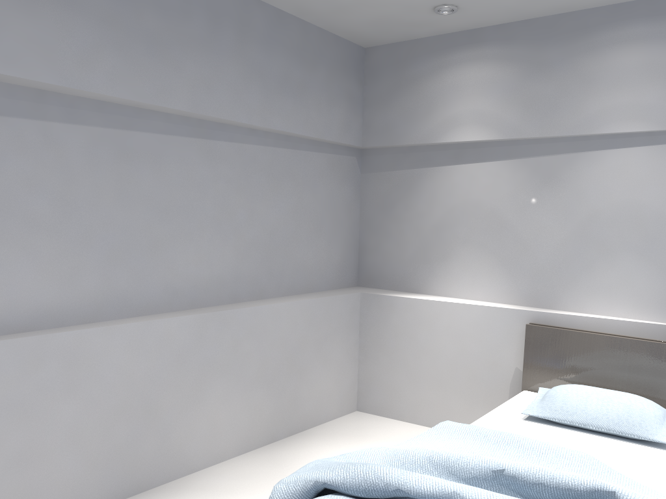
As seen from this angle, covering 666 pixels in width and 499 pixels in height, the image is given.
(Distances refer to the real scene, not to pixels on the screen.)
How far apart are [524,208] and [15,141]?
295cm

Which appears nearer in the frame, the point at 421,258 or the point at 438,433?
the point at 438,433

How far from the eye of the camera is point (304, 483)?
6.73 feet

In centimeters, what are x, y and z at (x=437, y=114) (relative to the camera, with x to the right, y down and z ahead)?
(74, -96, 406)

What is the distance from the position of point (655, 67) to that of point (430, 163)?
1.52m

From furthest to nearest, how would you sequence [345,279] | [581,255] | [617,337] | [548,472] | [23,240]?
[345,279], [581,255], [617,337], [23,240], [548,472]

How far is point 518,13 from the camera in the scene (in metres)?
3.57

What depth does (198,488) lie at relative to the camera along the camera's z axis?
3.06 meters

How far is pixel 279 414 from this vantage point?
373 cm

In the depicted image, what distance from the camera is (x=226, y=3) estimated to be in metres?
3.25

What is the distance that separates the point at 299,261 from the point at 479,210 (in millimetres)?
1299

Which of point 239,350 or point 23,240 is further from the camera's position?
point 239,350

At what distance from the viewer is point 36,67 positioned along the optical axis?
243cm

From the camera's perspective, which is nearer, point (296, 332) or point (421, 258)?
point (296, 332)

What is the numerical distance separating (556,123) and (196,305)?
8.09 feet

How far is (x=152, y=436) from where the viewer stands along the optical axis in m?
3.03

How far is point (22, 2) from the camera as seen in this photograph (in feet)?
7.78

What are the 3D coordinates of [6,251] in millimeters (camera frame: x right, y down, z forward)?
(-1430, 10, 2530)

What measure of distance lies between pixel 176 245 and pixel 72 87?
101 cm

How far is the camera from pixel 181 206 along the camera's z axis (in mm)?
3246

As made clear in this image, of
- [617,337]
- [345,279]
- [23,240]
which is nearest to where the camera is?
[23,240]

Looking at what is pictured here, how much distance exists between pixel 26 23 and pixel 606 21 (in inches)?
121

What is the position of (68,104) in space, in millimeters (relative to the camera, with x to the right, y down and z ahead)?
(-1241, -679, 2708)
